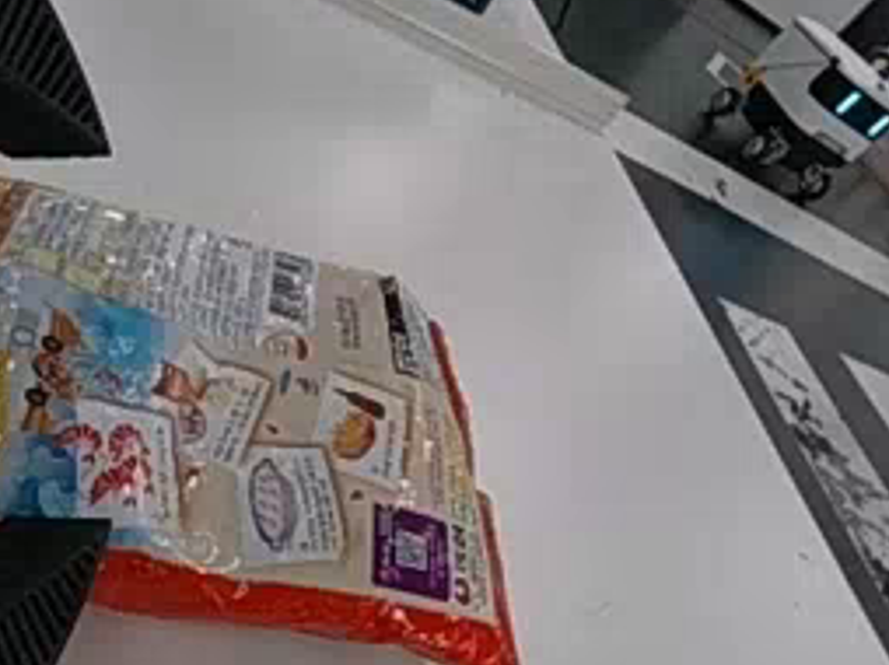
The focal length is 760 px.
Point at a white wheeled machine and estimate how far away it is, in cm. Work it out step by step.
Pixel: (817, 99)
Opposite edges: (756, 60), (855, 159)
Span in pixels = √((855 - 756)² + (159 - 60)²) = 140 px
Actual span ≈ 79.5 cm
Distance from the camera = focal length × actual span / span in pixels = 760 × 79.5 / 140 = 431.6 cm
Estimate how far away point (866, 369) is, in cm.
312.7
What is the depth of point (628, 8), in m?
5.58
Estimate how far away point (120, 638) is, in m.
0.23
